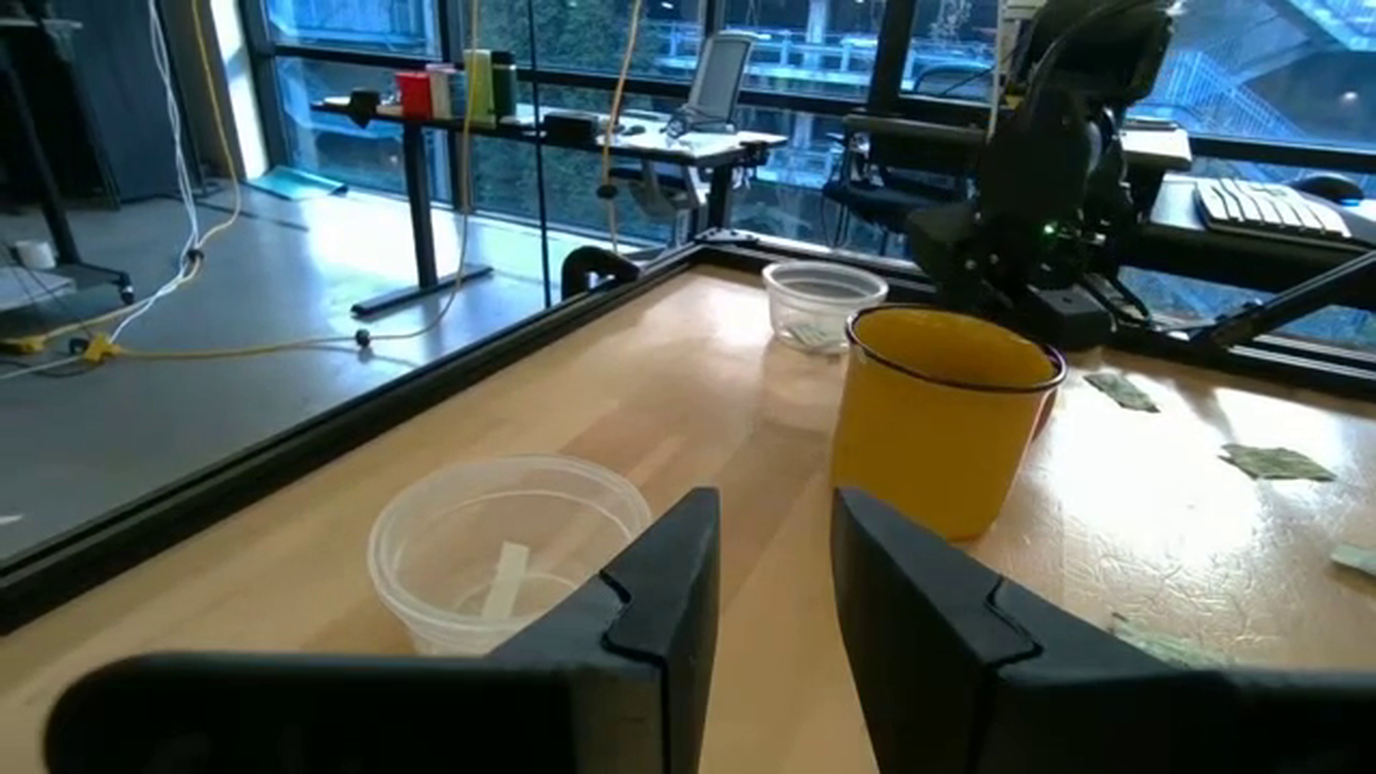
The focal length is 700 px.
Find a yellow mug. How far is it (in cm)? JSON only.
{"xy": [953, 383], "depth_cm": 32.2}
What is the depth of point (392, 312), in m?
2.805
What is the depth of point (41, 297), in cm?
243.8
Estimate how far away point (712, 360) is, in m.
0.562
